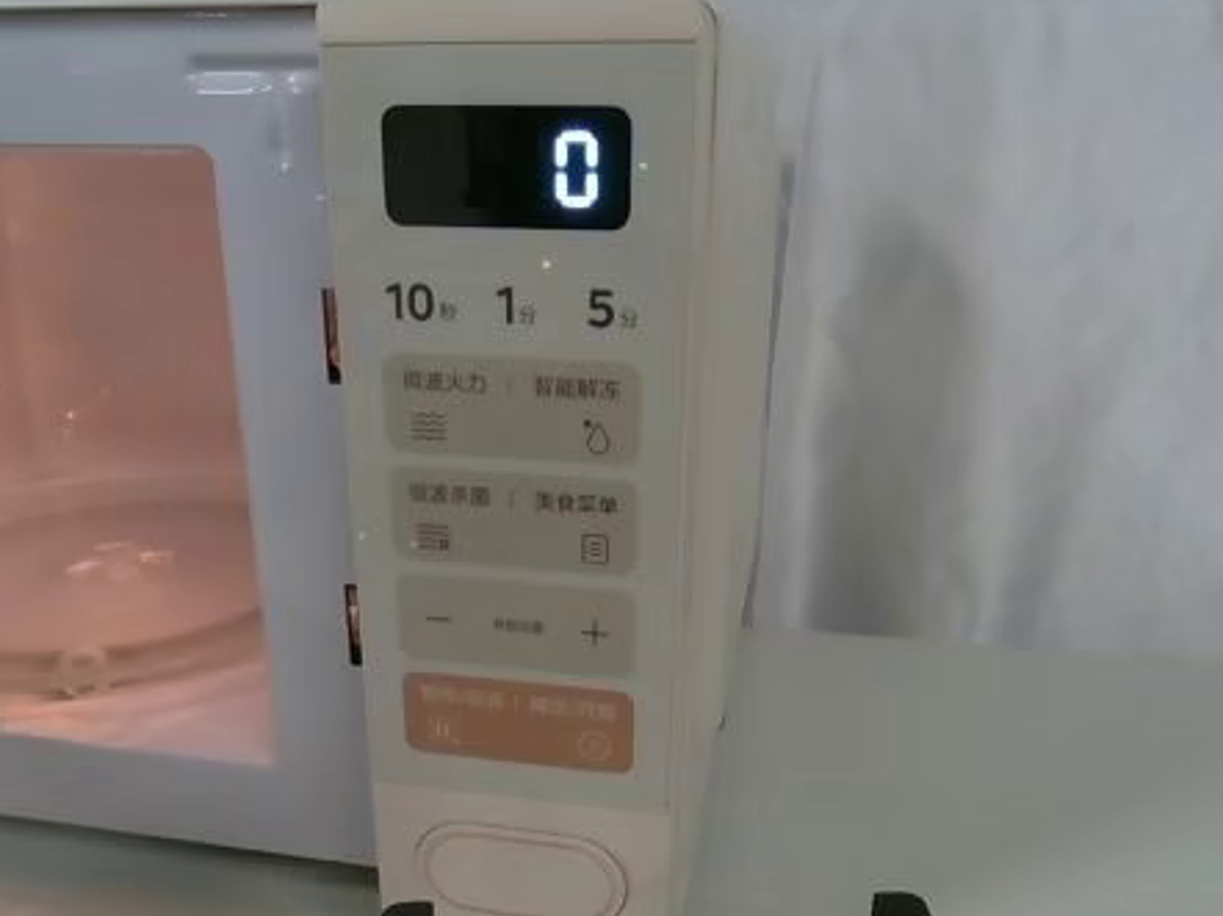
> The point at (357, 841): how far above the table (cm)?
3.3
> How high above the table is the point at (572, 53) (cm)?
24.1
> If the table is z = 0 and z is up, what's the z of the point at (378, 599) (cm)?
11.8
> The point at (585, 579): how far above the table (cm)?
12.9
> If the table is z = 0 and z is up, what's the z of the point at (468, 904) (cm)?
2.9
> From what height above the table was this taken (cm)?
22.8
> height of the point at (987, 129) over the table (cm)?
23.0
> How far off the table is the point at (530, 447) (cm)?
16.0
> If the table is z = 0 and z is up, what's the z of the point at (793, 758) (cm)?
0.0
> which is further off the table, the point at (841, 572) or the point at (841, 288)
point at (841, 288)
